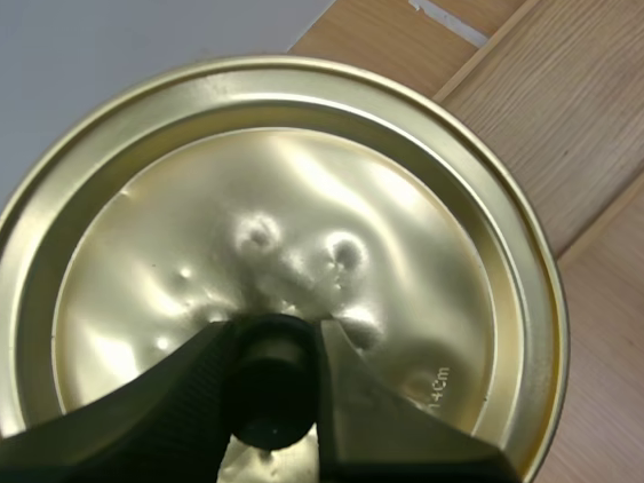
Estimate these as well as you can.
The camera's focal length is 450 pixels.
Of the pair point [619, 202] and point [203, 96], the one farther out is point [619, 202].
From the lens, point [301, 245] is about 13.5 cm away.
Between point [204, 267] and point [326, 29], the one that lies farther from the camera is point [326, 29].
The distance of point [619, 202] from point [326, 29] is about 29.0 cm.
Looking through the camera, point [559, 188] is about 33.3 cm away.
